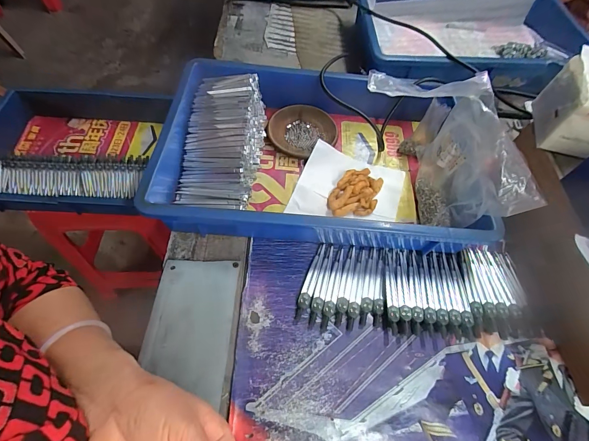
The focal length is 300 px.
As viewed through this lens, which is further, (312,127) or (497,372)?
(312,127)

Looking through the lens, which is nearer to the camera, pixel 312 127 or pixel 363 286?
pixel 363 286

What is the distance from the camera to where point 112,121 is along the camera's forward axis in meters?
0.706

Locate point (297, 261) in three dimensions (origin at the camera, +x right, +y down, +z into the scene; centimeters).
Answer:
(0.4, 5.5, 40.6)

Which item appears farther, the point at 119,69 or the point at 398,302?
the point at 119,69

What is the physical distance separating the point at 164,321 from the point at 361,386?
23.6 centimetres

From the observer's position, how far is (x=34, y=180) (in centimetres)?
60.2

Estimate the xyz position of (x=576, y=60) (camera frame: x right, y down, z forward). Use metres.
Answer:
(0.338, -0.191, 0.366)

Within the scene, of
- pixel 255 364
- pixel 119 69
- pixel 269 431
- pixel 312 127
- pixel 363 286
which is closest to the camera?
pixel 269 431

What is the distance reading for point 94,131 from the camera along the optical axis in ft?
2.277

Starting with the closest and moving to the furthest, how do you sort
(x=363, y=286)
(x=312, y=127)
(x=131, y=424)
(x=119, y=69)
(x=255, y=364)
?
1. (x=131, y=424)
2. (x=255, y=364)
3. (x=363, y=286)
4. (x=312, y=127)
5. (x=119, y=69)

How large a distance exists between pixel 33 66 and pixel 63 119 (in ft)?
4.038

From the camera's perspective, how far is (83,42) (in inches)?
59.41

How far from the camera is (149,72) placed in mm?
1451

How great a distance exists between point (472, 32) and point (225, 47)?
543mm

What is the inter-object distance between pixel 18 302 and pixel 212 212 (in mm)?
195

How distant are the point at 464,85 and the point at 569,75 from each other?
0.164m

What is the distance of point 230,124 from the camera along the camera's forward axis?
43.1 cm

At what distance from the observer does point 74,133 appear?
69.0 centimetres

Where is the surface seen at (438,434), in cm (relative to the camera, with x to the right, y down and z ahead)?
(15.1, 22.5, 31.9)

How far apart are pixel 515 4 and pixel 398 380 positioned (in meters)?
0.814

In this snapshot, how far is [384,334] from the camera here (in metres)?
0.365

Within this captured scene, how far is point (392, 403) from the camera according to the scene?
0.332 m
